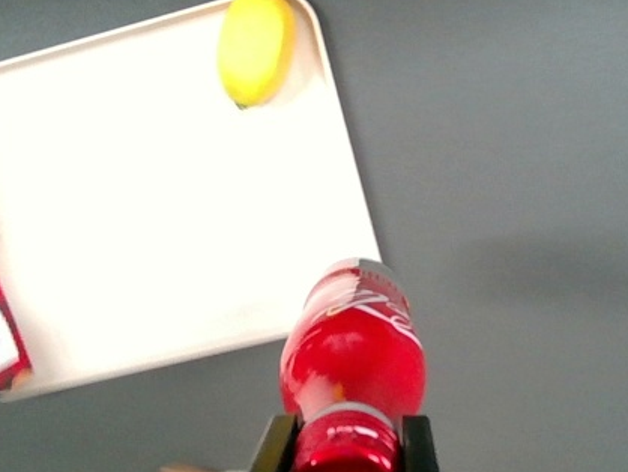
What's the distance to the spot at pixel (132, 29) from the camera position?
[a] 10.4 in [b] 17.7 in
[b]
Tell me: the coke bottle seen at (353, 366) or the spot at pixel (138, 316), which is nearer the camera?
[a] the coke bottle seen at (353, 366) [b] the spot at pixel (138, 316)
[a]
What is the true 3D distance from the spot at pixel (571, 226) to the coke bottle seen at (353, 366)?
[a] 13.5 in [b] 9.5 in
[a]
If you measured from the camera, would the spot at pixel (383, 304) or the spot at pixel (562, 355) be closer?
[a] the spot at pixel (383, 304) [b] the spot at pixel (562, 355)
[a]
Along the viewing direction, how far away is the spot at pixel (571, 226)?
[a] 37.1 in [b] 79.6 in [c] 17.3 in
[c]
